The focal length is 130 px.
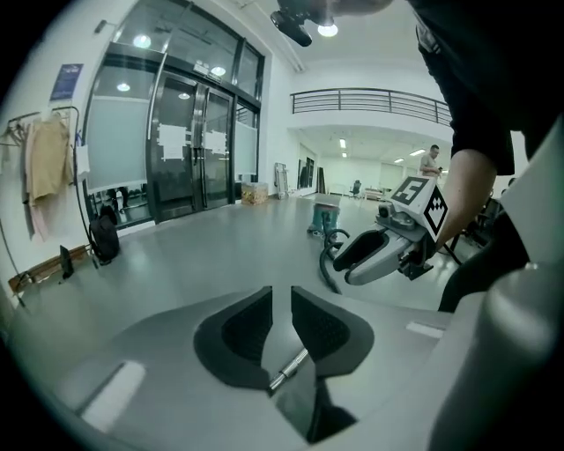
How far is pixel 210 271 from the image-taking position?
0.84 meters

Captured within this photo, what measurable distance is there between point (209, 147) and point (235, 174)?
91.2 centimetres

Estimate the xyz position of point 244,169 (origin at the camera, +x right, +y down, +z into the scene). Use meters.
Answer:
(-0.937, -1.311, 3.099)

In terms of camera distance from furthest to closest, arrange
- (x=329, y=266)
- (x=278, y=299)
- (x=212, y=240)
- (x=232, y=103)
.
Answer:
(x=232, y=103) → (x=212, y=240) → (x=329, y=266) → (x=278, y=299)

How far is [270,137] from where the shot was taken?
3140 millimetres

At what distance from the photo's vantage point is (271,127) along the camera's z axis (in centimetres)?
307.8

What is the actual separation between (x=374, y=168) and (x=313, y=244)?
7517mm

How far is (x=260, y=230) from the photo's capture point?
160.8 cm

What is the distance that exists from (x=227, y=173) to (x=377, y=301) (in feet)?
10.01

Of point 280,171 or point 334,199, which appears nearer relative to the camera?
point 334,199

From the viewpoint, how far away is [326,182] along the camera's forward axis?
761.2cm

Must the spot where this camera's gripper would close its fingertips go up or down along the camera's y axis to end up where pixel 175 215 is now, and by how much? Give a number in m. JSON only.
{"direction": "up", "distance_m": 0.167}

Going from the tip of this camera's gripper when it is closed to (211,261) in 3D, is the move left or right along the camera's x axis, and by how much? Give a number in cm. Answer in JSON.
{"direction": "left", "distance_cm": 57.1}

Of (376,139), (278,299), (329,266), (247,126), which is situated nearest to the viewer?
(278,299)

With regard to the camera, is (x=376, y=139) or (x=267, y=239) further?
(x=376, y=139)

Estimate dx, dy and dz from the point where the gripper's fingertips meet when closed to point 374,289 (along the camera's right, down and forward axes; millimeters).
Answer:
(597, 391, 608)

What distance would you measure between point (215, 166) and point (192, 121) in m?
0.92

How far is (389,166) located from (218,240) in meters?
8.70

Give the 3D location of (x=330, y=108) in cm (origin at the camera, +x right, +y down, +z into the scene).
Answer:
(139.7, -333.5, 306.0)

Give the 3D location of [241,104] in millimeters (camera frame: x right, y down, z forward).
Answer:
(-941, -2750, 2411)

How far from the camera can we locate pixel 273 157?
3.50 meters

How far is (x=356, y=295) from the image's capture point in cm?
68.3

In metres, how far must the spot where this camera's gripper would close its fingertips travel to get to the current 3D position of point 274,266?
0.90

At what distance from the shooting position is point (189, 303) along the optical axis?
568 millimetres

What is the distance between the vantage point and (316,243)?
1348 mm

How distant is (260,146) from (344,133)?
9.139 feet

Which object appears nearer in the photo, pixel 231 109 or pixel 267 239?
pixel 267 239
